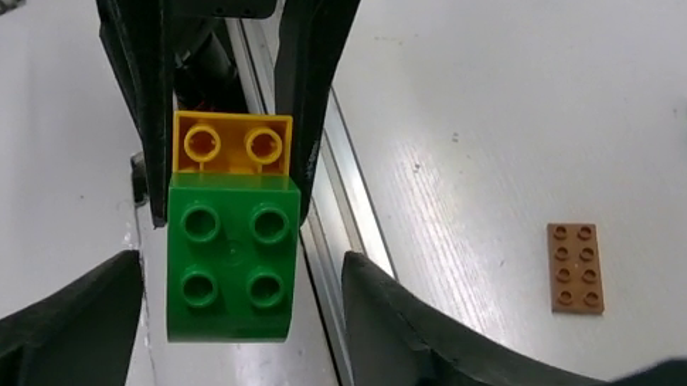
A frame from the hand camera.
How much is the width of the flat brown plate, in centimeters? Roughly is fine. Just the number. 3
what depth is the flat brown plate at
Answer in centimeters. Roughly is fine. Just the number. 39
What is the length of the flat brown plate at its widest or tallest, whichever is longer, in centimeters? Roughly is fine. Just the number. 7
